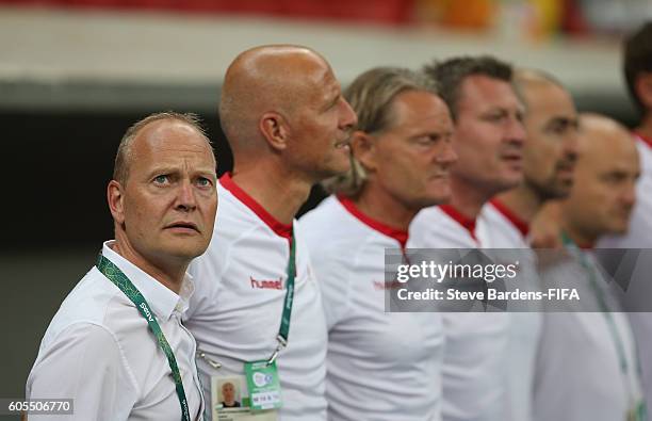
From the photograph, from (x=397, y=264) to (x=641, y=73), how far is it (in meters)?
2.58

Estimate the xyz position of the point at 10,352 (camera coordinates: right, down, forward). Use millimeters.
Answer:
(-1121, 503, 7902)

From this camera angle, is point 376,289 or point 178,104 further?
point 178,104

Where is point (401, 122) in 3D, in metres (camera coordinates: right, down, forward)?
(0.21, -0.24, 6.12)

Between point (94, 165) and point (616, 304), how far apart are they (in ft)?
9.22

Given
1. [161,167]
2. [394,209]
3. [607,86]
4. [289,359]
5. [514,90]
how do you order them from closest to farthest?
1. [161,167]
2. [289,359]
3. [394,209]
4. [514,90]
5. [607,86]

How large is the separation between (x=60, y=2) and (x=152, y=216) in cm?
703

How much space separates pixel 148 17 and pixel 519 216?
3.58 metres

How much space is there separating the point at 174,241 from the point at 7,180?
5199 millimetres

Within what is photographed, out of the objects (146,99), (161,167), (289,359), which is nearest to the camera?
(161,167)

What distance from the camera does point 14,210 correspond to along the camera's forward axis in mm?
9609

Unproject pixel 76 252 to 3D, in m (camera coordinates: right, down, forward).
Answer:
(-1.14, 0.19, 10.18)

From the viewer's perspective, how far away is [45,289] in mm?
9156

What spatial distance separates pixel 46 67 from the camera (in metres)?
8.71

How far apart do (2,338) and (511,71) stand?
2.23 m

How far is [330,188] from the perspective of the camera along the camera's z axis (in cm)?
620

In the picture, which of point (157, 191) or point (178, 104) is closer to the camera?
point (157, 191)

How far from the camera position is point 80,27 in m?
9.97

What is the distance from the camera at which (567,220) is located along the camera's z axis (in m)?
8.11

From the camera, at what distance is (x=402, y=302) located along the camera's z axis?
19.4 ft

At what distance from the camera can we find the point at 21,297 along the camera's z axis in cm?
892

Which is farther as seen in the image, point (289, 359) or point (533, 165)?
point (533, 165)

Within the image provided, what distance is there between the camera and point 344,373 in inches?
227
